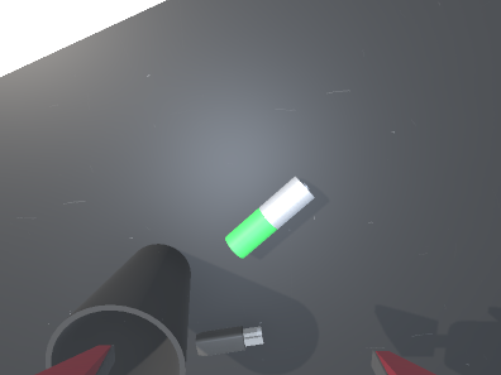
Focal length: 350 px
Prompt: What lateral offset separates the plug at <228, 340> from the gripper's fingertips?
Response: Approximately 1.2cm to the left.

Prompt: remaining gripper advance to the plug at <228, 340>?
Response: Roughly 15.2cm.

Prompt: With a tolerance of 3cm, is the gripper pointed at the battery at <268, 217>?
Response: Yes.

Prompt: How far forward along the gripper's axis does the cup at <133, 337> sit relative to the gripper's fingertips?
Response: 11.8cm along the approach axis.

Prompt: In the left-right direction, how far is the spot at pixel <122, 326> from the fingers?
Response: Just about 8.4cm to the left.

